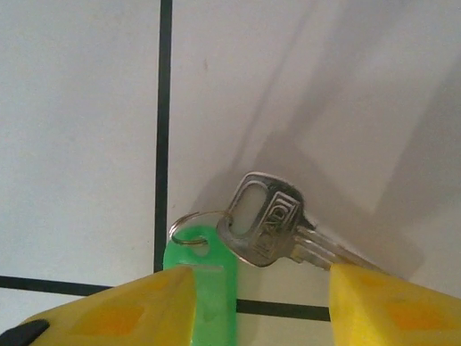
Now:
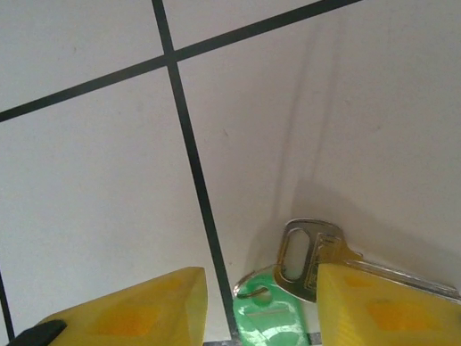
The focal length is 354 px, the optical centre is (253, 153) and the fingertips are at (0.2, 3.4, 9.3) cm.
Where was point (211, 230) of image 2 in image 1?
[162, 167]
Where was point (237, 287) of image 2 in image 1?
[173, 227]
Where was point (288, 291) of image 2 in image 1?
[230, 248]
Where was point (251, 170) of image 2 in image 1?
[222, 112]
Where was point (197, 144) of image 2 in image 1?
[172, 70]
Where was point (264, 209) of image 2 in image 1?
[225, 155]
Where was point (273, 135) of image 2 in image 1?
[255, 80]
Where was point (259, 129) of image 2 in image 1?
[243, 70]
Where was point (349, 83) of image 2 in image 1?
[347, 45]
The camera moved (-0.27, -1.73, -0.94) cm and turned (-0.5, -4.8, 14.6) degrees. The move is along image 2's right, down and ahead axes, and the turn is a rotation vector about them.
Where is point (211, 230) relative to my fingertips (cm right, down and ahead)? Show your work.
Same point in image 1: (162, 167)
Lens distortion: small
With the camera's turn undone = (162, 167) rotated by (0.5, 4.8, -14.6) degrees = (199, 182)
Shift in y = 182 - 230 = -48 px
Pixels from centre = 182 - 153 = 29 px
Depth = (focal length · move down - pixels from centre · move ahead) / shift = (354 · (-1.73) - 29 · (-0.94)) / (-48) = (-612.42 - (-27.26)) / (-48) = -585.16 / (-48) = 12.2 cm
Right of the camera = (x - centre x) · depth / focal length = (211 - 253) · 12.2 / 354 = -1.4 cm
Down from the camera = (y - centre y) · depth / focal length = (230 - 153) · 12.2 / 354 = 2.7 cm
Offset = (right, down, depth) - fingertips = (-1.4, 2.7, 12.2) - (0.2, 3.4, 9.3) = (-1.6, -0.7, 2.9) cm
Between the fingers? no
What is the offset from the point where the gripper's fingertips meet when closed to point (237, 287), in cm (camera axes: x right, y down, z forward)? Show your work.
Same point in image 1: (173, 227)
Lens distortion: small
With the camera's turn undone = (173, 227) rotated by (0.5, 4.8, -14.6) degrees = (224, 237)
Shift in y = 237 - 287 = -50 px
Pixels from centre = 237 - 153 = 84 px
Depth = (focal length · move down - pixels from centre · move ahead) / shift = (354 · (-1.73) - 84 · (-0.94)) / (-50) = (-612.42 - (-78.96)) / (-50) = -533.46 / (-50) = 10.7 cm
Right of the camera = (x - centre x) · depth / focal length = (237 - 253) · 10.7 / 354 = -0.5 cm
Down from the camera = (y - centre y) · depth / focal length = (287 - 153) · 10.7 / 354 = 4.1 cm
Offset = (right, down, depth) - fingertips = (-0.5, 4.1, 10.7) - (0.2, 3.4, 9.3) = (-0.7, 0.7, 1.4) cm
Between the fingers? maybe
